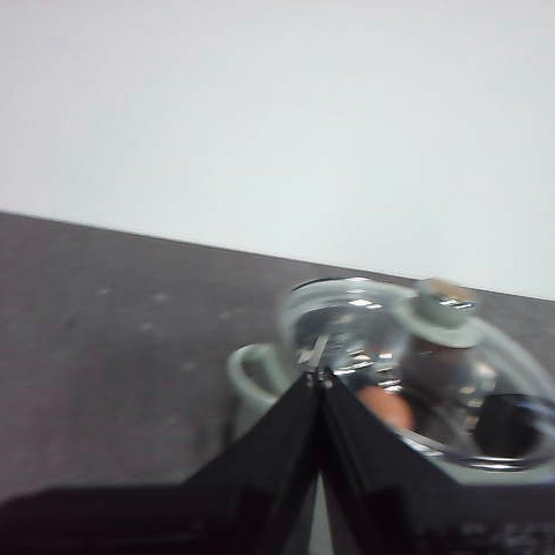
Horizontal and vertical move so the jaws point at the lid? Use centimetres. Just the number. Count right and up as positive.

(+12.6, -18.8)

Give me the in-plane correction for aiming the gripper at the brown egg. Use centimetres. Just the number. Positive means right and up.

(+5.8, -17.1)

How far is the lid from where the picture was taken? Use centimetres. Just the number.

47.7

